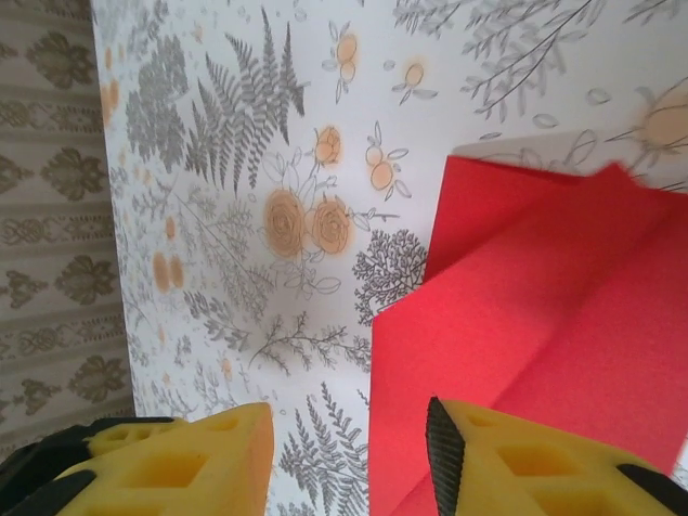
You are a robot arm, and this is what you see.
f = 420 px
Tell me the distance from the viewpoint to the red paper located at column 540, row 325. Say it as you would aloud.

Thirteen centimetres

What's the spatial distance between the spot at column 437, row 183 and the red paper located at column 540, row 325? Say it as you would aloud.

Seven centimetres

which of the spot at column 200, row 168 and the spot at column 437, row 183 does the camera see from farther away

The spot at column 200, row 168

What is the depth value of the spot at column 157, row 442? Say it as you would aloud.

Seven centimetres

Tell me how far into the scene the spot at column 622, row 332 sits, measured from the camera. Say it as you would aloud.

Twelve centimetres

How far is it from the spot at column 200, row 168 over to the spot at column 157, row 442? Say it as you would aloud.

Twenty-seven centimetres

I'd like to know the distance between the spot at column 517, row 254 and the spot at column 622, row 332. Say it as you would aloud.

Four centimetres

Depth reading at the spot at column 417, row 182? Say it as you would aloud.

Seventeen centimetres

